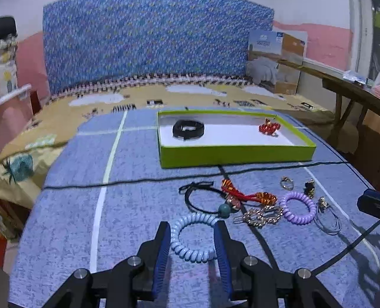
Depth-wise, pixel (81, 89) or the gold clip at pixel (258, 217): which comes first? the gold clip at pixel (258, 217)
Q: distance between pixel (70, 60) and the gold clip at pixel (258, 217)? 59.9 inches
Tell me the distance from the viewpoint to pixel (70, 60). 40.4 inches
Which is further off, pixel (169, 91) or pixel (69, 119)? pixel (169, 91)
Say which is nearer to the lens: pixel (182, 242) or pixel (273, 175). pixel (182, 242)
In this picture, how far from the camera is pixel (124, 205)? 7.2 inches
